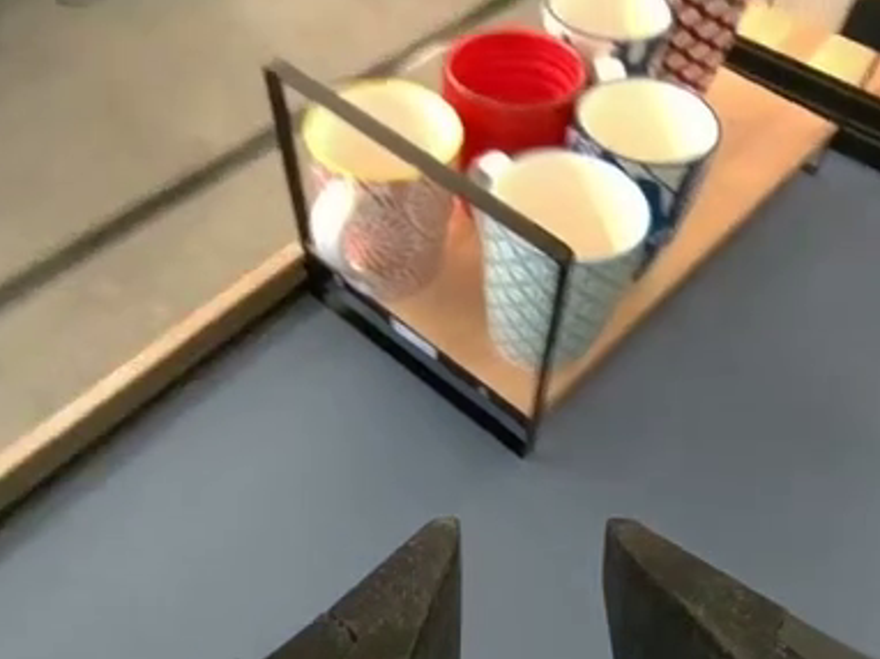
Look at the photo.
left or right of the gripper, the blue-rimmed coffee mug seen at (648, 125)? Answer in a sentence.
Answer: Relative to the end effector, the blue-rimmed coffee mug seen at (648, 125) falls on the right.
Fingertips: closer than 20 centimetres to the red mug seen at (514, 79)?
Answer: No.
How much more forward travel do the fingers need to be level with the blue-rimmed coffee mug seen at (648, 125) in cm? No need to be exact. Answer in a sentence.
Answer: Depth-wise, along the approach, the blue-rimmed coffee mug seen at (648, 125) lies in front of the fingers by 36 centimetres.
Robot, how far up or down in your own frame do you need to shift to line up with the blue-rimmed coffee mug seen at (648, 125) in cm? No need to be exact. Answer in a sentence.
Answer: Looking through the wrist camera, the vertical separation between the gripper's forward line and the blue-rimmed coffee mug seen at (648, 125) is 7 centimetres up.
